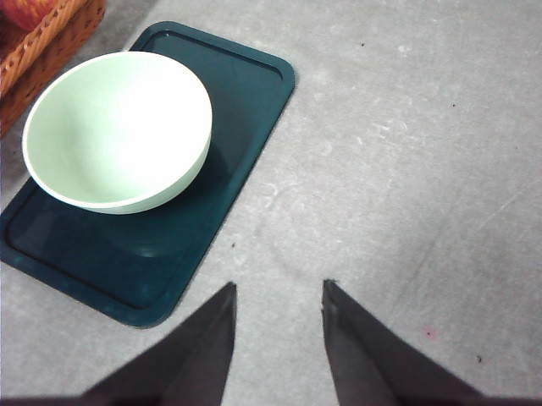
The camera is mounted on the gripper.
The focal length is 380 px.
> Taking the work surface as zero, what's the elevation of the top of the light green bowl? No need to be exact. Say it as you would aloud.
Sixty-three millimetres
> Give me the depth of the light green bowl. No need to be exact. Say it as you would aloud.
Three hundred thirty millimetres
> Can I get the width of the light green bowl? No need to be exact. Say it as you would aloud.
One hundred thirty-one millimetres
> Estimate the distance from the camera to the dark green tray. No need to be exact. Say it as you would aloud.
Two hundred ninety-five millimetres
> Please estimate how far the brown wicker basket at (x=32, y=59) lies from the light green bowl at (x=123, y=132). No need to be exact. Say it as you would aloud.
Ninety millimetres
